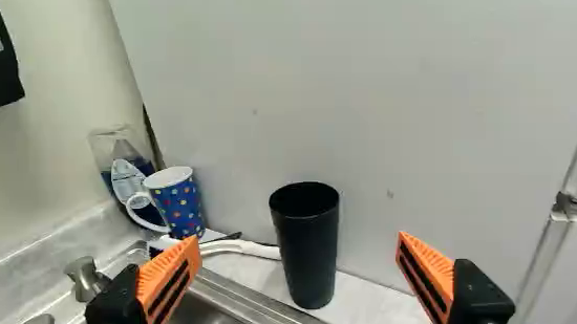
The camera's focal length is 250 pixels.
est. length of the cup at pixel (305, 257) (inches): 7.4
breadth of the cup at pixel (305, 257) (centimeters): 7.6
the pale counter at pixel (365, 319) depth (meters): 0.348
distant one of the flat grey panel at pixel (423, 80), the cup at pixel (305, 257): cup
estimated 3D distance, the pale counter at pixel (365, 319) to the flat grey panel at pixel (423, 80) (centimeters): 31.2
